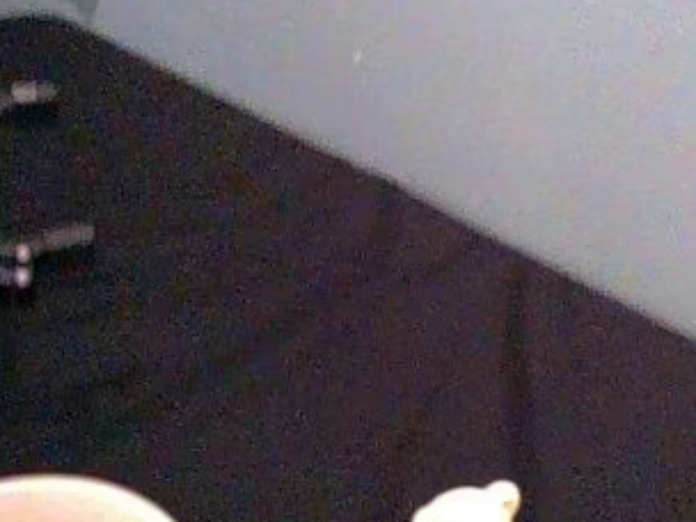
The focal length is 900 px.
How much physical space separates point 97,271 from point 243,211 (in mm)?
97

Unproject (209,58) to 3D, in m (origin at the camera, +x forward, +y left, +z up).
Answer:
(0.703, 0.105, 0.155)

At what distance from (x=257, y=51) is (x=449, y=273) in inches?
9.64

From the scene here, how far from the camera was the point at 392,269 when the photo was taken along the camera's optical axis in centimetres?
51.6

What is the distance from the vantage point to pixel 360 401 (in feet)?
1.423

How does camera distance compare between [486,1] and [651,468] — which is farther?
[486,1]

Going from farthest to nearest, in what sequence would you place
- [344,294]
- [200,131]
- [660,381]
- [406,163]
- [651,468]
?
[200,131] > [406,163] > [344,294] > [660,381] > [651,468]

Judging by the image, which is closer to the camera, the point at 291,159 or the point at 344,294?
the point at 344,294

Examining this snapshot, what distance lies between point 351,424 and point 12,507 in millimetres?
160

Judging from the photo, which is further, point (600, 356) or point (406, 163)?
point (406, 163)

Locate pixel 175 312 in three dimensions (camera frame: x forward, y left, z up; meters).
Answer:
(0.495, 0.092, -0.028)

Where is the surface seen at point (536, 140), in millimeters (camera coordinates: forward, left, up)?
(495, -105, 67)

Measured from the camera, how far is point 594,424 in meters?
0.415

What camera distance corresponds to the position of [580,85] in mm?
458

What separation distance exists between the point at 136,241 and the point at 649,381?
308 mm

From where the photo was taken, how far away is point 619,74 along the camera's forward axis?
0.437 meters

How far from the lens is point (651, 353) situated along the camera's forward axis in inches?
17.71

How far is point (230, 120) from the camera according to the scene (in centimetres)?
66.7

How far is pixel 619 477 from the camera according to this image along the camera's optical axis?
15.31 inches

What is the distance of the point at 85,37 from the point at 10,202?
254 millimetres

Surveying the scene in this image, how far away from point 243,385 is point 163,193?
0.636 ft

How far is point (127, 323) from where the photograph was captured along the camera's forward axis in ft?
1.606

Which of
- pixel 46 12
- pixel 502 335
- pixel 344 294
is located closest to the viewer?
pixel 502 335
